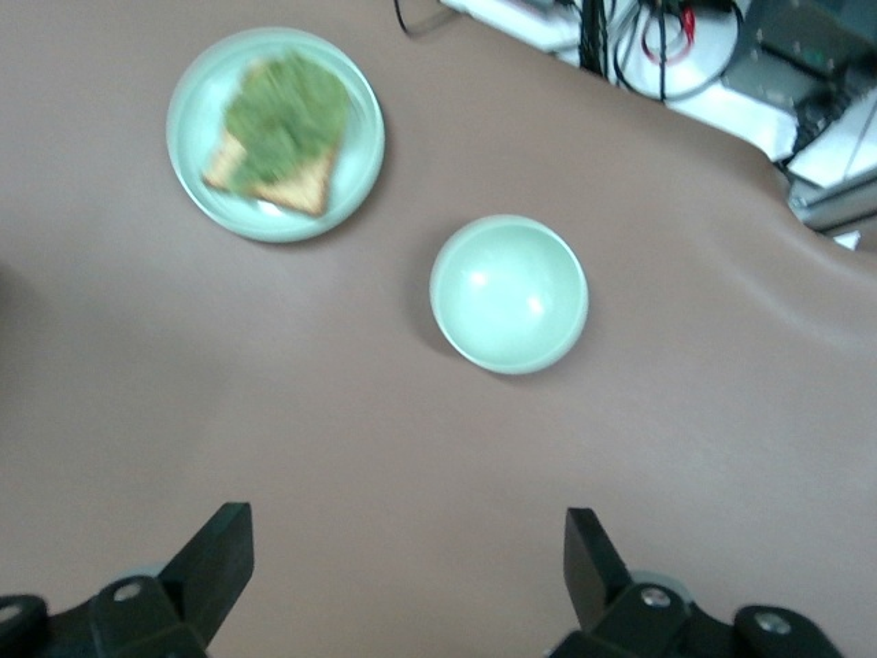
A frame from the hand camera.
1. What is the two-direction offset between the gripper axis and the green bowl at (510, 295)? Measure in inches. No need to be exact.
Move 3 in right and 3 in up.
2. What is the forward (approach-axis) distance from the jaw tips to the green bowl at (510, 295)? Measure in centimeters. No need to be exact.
Around 35 cm forward.
